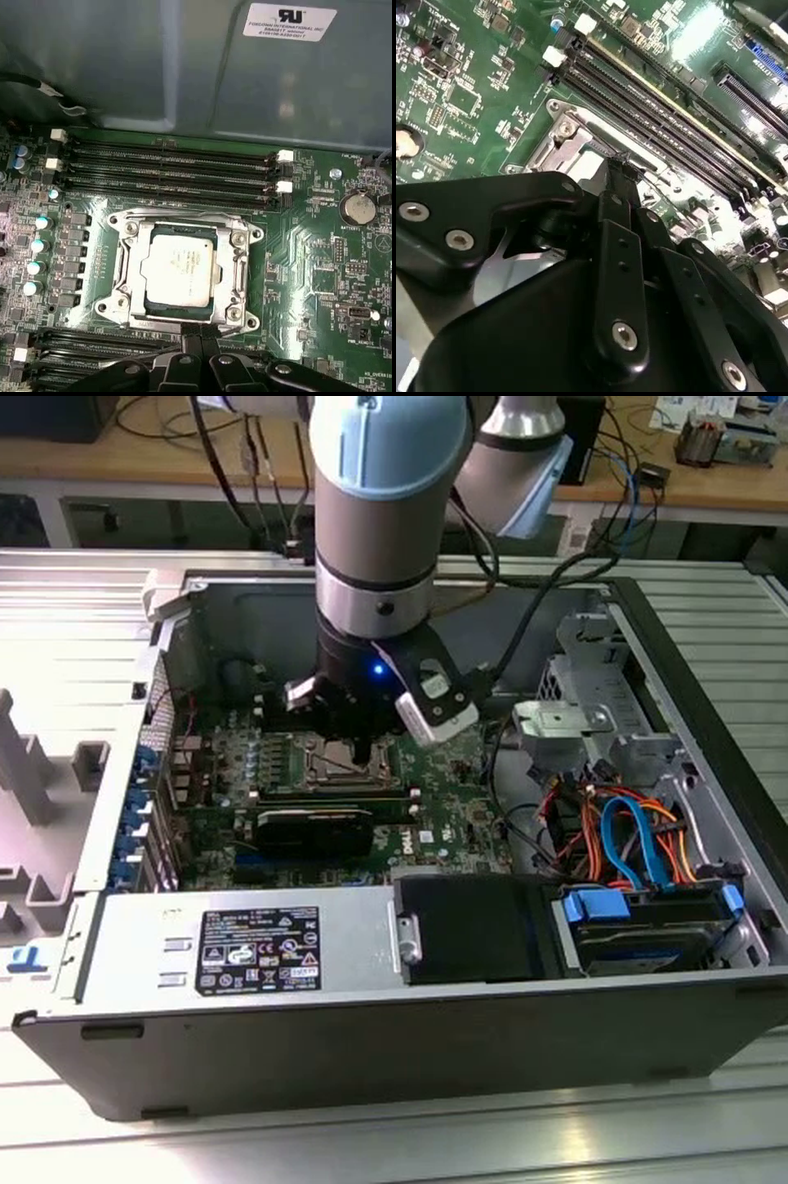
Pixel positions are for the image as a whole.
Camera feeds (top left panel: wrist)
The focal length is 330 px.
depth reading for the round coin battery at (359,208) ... 218 mm.
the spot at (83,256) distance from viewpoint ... 204 mm.
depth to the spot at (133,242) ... 206 mm.
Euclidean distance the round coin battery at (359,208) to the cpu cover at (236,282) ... 95 mm.
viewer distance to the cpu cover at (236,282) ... 202 mm.
